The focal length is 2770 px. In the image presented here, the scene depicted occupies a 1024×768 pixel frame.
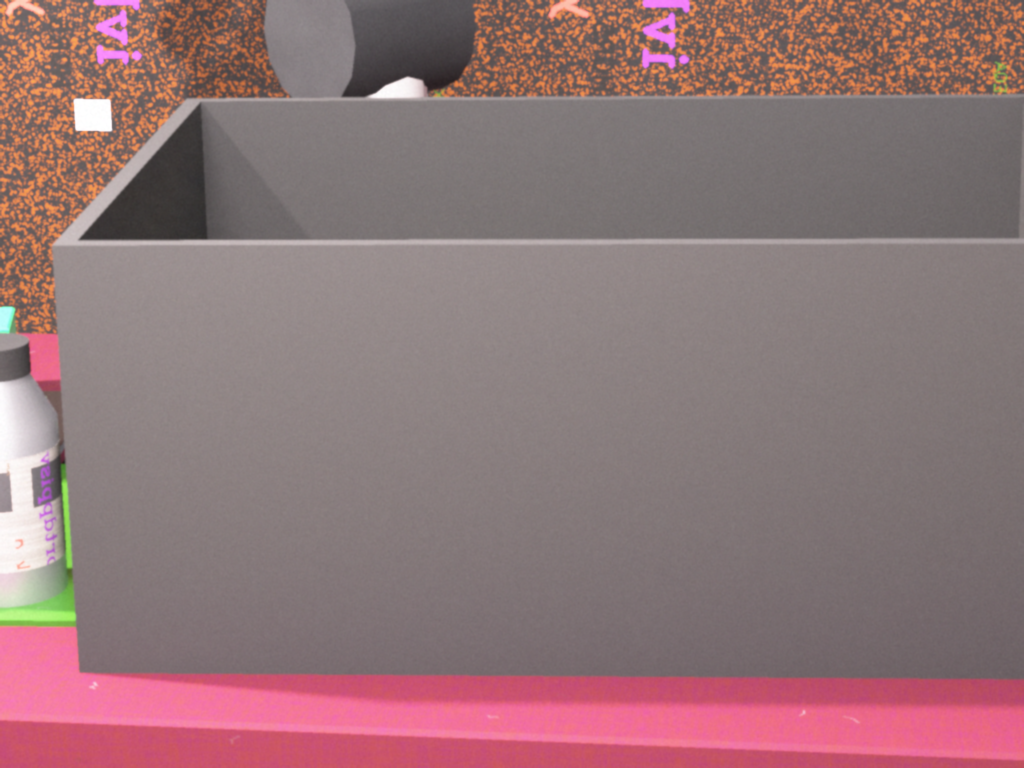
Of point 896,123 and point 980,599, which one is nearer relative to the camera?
point 980,599

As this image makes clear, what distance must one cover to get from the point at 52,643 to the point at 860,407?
0.335m

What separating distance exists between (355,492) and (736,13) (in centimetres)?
74.0

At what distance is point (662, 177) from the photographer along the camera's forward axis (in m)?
1.302

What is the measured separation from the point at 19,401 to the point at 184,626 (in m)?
0.126

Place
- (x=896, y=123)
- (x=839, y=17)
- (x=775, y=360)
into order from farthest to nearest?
1. (x=839, y=17)
2. (x=896, y=123)
3. (x=775, y=360)

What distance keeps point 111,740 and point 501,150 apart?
392 mm

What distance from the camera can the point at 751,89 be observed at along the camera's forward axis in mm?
1717

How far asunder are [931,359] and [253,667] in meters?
0.284

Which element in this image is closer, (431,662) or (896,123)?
(431,662)

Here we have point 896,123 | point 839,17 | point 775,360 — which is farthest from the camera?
point 839,17

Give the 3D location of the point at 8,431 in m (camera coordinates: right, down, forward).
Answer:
(-0.203, 0.019, 1.114)

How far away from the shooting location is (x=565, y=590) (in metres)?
1.051

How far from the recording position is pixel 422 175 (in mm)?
1308

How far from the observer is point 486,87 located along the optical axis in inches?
68.45

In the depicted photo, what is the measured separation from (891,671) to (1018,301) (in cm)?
15.1

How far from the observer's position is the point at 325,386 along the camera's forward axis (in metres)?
1.033

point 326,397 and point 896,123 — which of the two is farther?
point 896,123

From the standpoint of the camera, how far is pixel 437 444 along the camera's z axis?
1037 millimetres

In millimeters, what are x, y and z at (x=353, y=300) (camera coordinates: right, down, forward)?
(-59, -31, 1023)

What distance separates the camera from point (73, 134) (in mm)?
1783

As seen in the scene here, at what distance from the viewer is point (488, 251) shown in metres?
1.015

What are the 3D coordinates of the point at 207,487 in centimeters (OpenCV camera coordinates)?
(-11.5, 3.9, 104.7)
